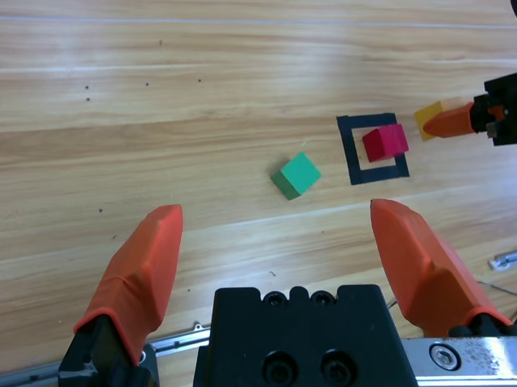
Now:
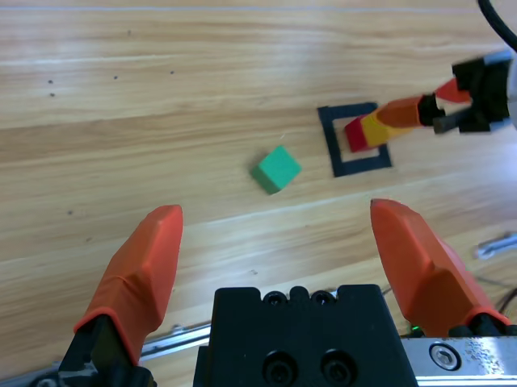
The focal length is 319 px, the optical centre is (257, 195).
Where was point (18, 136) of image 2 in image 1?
[55, 137]
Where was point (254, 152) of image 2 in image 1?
[275, 158]
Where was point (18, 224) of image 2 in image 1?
[53, 219]
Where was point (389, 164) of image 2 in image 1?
[406, 174]
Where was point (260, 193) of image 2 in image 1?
[280, 197]
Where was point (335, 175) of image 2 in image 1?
[352, 183]
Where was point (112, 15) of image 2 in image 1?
[145, 26]
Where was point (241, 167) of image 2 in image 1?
[262, 172]
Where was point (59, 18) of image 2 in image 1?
[97, 28]
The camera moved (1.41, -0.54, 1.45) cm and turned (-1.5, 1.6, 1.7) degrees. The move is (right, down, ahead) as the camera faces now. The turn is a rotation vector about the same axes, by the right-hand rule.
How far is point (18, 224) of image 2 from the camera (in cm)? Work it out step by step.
Match in image 1: (53, 219)
Lens distortion: small
With the camera's turn undone = (53, 219) rotated by (1.5, -1.6, -1.7) degrees = (41, 217)
Disparity in x = 41 − 18 = 23 px
Pixels from centre = 41 − 257 = -216 px
Depth = (focal length × move right − pixels from centre × move ahead) ÷ disparity = (319 × 1.41 − (-216) × 1.45) ÷ 23 = (449.79 − (-313.2)) ÷ 23 = 762.99 ÷ 23 = 33.2 cm
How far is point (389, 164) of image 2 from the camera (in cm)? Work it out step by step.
Match in image 1: (406, 174)
Lens distortion: small
With the camera's turn undone = (406, 174) rotated by (1.5, -1.6, -1.7) degrees = (395, 162)
Disparity in x = 395 − 389 = 6 px, too small to triangulate
Depth by eye ≈ 46.5 cm
